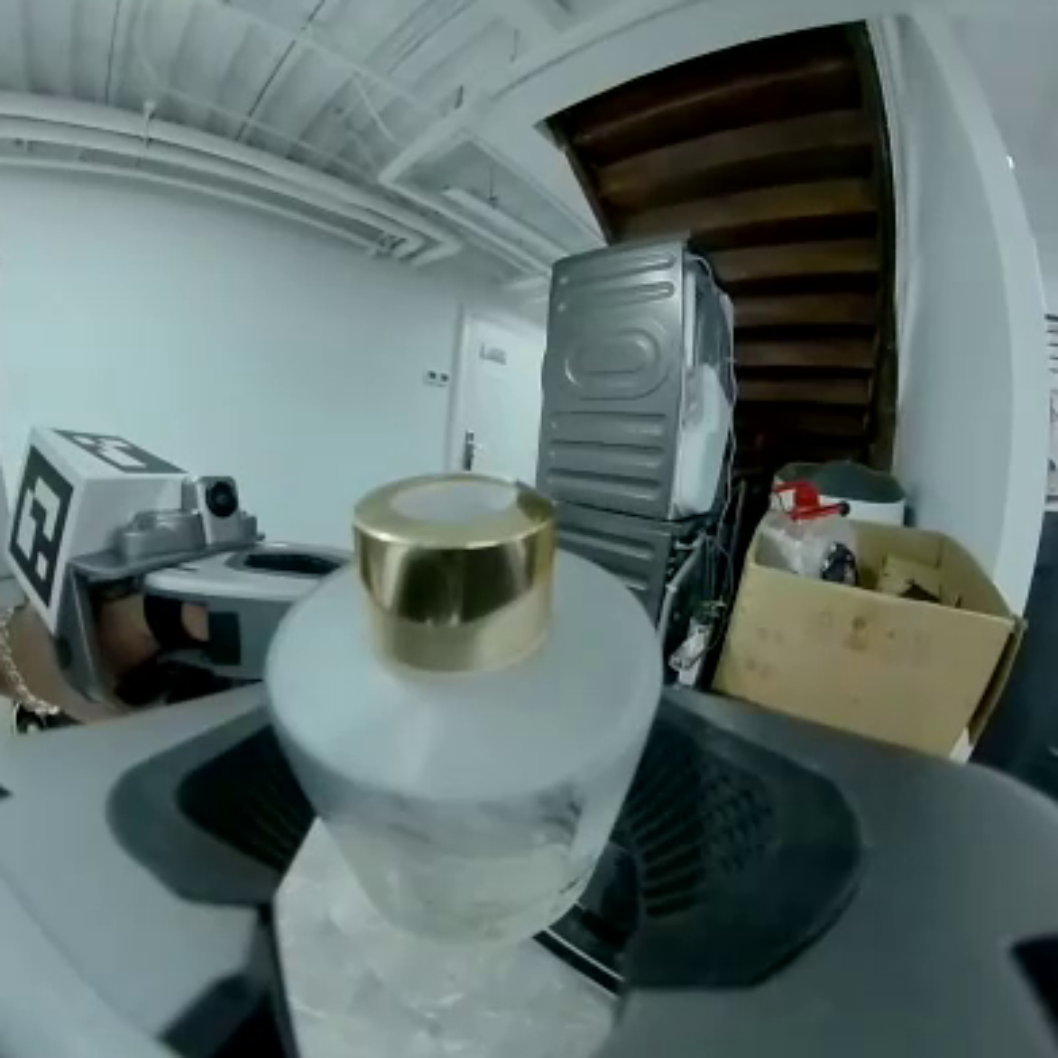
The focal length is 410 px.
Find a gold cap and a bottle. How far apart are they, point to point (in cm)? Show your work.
Gold cap: at (453, 566), depth ~ 4.9 cm
Bottle: at (461, 713), depth ~ 5.2 cm
Difference in the image plane ~ 2.1 cm
Depth difference = 5.2 - 4.9 = 0.3 cm
Distance = sqrt(difference in the image plane**2 + depth difference**2) = sqrt(2.1**2 + 0.3**2) = 2.1 cm
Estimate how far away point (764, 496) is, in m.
2.119
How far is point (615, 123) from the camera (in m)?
1.278
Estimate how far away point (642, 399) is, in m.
1.128
